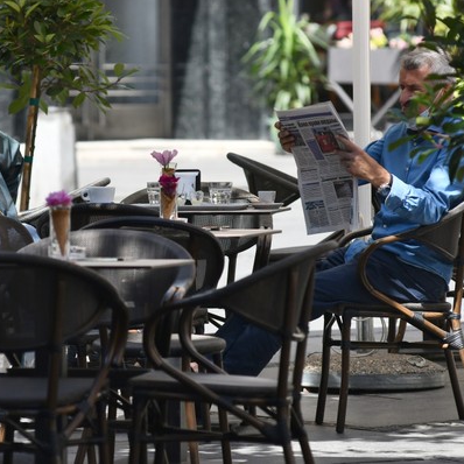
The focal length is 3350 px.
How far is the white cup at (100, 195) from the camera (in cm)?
1357.0
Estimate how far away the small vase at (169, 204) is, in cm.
1264.1
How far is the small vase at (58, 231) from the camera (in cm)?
981.2
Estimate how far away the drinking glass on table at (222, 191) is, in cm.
1439.8
